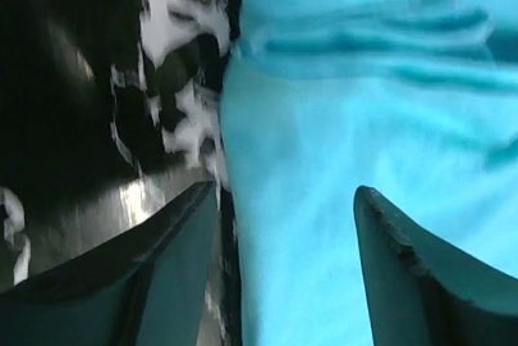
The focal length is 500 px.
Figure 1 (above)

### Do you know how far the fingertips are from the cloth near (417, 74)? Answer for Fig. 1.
Approximately 2.8 inches

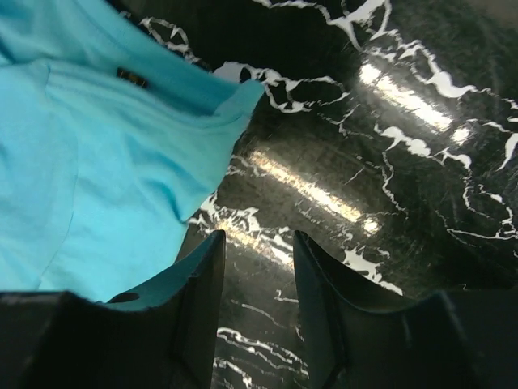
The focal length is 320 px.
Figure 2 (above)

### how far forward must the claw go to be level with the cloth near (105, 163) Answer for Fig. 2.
Approximately 2.9 inches

